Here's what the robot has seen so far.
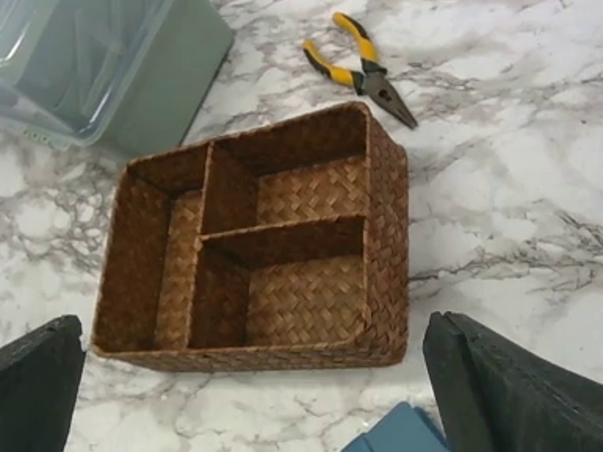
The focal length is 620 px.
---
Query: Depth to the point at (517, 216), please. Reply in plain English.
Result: The point at (517, 216) sits about 0.461 m away.
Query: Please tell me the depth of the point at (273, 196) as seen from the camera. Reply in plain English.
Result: Depth: 0.582 m.
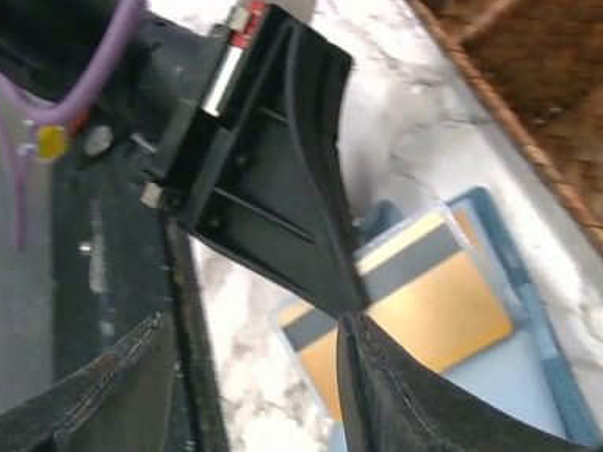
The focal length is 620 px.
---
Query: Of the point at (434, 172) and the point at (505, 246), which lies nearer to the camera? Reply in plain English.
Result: The closer one is the point at (505, 246).
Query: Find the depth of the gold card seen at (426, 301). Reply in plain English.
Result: Estimated at 0.241 m.
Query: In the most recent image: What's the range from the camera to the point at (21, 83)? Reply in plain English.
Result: Around 0.286 m.
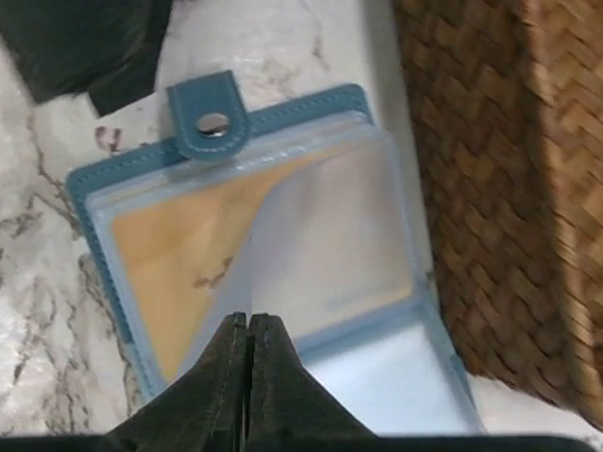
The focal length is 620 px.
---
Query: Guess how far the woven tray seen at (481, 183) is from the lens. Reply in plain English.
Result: Looks like 0.176 m.
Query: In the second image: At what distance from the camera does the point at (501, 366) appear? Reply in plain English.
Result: 0.232 m.
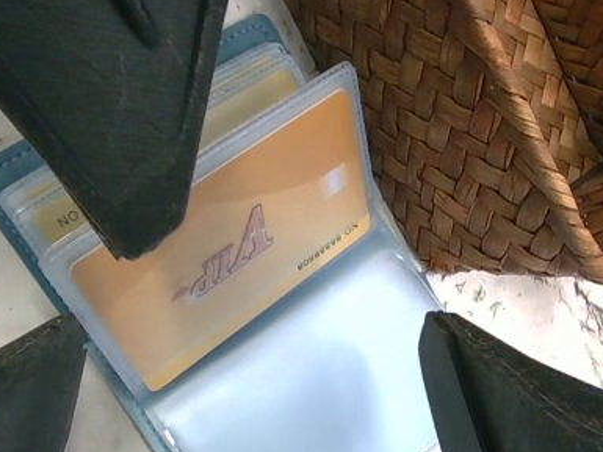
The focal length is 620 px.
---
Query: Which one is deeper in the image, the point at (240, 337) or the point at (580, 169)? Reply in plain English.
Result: It's the point at (580, 169).
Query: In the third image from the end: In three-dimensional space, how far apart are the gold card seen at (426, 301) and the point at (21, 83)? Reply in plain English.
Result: It's about 0.210 m.
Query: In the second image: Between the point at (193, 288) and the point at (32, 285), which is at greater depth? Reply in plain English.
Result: It's the point at (32, 285).
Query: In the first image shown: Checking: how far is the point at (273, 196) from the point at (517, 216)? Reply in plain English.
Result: roughly 0.224 m
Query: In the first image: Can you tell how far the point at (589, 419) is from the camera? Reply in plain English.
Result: The point at (589, 419) sits about 0.082 m away.
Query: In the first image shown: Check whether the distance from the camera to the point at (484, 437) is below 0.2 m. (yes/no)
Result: yes
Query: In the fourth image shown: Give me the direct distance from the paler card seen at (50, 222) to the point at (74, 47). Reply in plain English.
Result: That's roughly 0.085 m.
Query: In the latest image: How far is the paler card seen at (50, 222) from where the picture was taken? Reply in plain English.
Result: 0.163 m, roughly.
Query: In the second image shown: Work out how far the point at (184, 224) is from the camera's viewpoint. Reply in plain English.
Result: Roughly 0.264 m.
